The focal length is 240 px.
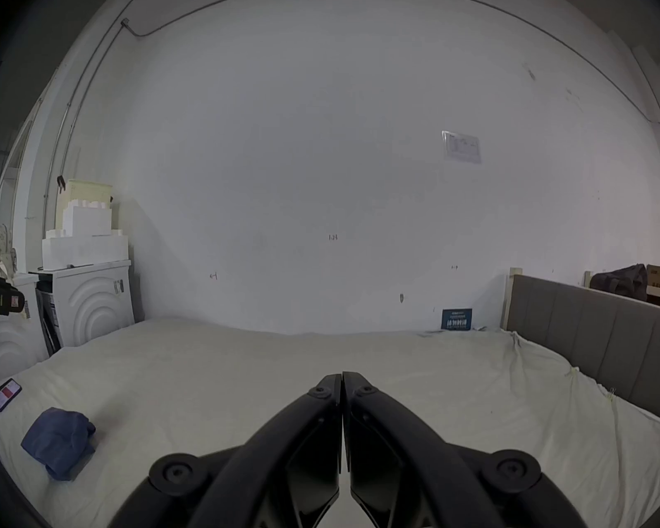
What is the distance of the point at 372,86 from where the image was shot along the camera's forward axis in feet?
3.359

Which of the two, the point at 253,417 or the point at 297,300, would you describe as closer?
the point at 253,417

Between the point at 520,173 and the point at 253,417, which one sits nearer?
the point at 253,417

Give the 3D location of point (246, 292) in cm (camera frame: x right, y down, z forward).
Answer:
(-43.0, 14.2, 116.1)

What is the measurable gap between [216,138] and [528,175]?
180.4cm

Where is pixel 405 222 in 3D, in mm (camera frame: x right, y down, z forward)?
(359, -201, 1071)

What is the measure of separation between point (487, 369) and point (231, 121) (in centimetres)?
166.1

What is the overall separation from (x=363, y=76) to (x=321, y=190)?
713 mm

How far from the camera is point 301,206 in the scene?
43.62 inches

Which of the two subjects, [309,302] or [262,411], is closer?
[262,411]

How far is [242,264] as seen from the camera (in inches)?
45.42

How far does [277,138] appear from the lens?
3.583 feet

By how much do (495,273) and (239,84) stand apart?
1810mm

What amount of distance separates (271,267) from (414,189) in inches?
31.33

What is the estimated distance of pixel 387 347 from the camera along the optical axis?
2.937 feet

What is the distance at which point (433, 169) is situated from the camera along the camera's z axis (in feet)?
3.406

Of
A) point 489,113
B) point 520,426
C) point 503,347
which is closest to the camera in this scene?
point 520,426

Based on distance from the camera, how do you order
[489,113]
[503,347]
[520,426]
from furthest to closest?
[489,113], [503,347], [520,426]

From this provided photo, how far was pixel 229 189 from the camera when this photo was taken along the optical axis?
3.721 feet

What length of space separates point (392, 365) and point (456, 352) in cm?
27.6

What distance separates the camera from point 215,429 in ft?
1.360

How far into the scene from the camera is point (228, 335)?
1033mm

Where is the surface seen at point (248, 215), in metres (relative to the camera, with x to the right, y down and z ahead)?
(-0.412, -0.245, 1.134)
